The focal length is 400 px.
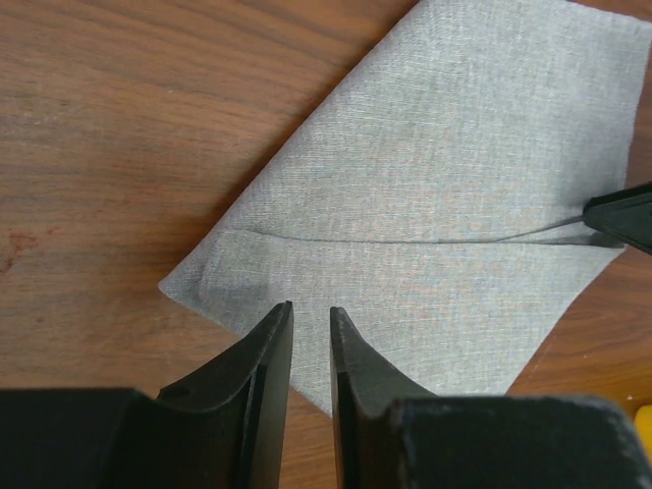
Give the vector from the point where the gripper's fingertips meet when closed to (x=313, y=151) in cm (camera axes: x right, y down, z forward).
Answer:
(-0.1, -6.8, 3.0)

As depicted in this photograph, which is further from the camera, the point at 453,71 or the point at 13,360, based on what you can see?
the point at 453,71

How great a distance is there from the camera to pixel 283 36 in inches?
7.22

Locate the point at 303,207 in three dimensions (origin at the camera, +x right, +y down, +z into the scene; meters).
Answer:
(-0.014, -0.019, 0.183)

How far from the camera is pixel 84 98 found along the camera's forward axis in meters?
0.157

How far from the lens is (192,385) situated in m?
0.075

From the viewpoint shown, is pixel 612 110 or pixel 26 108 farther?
pixel 612 110

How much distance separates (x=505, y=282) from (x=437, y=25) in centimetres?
17.2

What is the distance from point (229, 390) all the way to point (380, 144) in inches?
6.09

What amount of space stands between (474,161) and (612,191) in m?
0.148

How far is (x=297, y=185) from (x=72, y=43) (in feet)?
0.337

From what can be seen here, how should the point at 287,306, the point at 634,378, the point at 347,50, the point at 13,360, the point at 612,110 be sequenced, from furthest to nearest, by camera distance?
the point at 634,378, the point at 612,110, the point at 347,50, the point at 13,360, the point at 287,306

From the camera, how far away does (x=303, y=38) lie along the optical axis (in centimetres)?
18.7

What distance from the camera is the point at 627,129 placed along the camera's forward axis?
0.981ft

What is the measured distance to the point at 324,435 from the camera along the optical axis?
24.2cm

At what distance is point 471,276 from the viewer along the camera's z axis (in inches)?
10.24

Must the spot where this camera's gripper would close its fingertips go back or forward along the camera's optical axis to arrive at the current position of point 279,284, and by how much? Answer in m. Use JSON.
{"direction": "forward", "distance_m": 0.039}

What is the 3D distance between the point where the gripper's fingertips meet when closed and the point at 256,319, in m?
0.043

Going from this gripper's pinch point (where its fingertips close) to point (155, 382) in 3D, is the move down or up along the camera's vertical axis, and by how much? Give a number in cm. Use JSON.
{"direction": "down", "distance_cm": 4.1}

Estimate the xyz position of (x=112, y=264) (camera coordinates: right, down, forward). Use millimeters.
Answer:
(-97, 7, 173)

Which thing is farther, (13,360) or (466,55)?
(466,55)

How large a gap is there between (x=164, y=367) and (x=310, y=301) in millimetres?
78

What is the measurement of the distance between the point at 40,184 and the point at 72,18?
0.214 feet

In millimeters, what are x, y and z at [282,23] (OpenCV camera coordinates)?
(-23, -103, 182)

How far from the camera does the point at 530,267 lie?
0.284 m

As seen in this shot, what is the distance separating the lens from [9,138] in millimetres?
150

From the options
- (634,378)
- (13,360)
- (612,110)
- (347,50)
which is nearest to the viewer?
(13,360)
